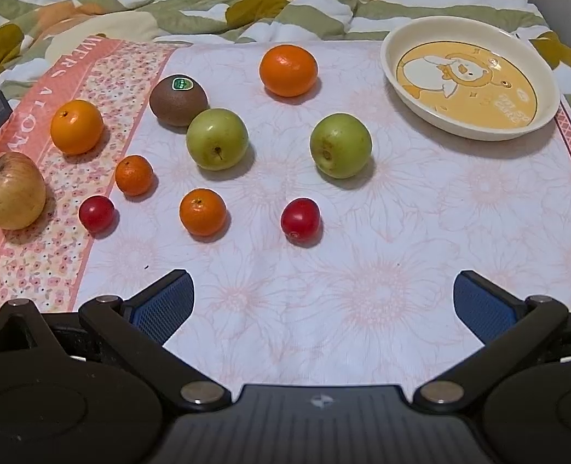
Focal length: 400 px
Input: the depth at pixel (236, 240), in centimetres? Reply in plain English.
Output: Looking through the camera, pixel (236, 240) is about 32.5 centimetres away.
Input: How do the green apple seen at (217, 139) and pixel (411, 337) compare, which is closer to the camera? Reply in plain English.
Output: Of the green apple seen at (217, 139) and pixel (411, 337), the shallower in depth is pixel (411, 337).
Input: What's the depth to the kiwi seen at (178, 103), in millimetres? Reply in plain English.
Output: The estimated depth of the kiwi seen at (178, 103) from the camera is 369 millimetres.
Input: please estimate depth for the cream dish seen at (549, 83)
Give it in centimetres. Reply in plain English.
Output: In this image, the depth of the cream dish seen at (549, 83) is roughly 35.5 centimetres.
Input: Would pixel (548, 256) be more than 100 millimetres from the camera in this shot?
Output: yes
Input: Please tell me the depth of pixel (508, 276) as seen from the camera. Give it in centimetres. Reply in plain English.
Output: The camera sees pixel (508, 276) at a depth of 28.6 centimetres.
